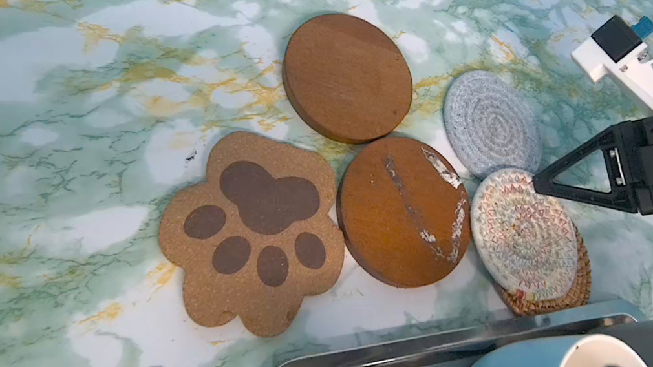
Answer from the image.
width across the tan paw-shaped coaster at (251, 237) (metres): 0.118
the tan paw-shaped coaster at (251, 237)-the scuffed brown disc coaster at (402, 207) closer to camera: tan paw-shaped coaster
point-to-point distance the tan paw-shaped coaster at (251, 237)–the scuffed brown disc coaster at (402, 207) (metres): 0.112
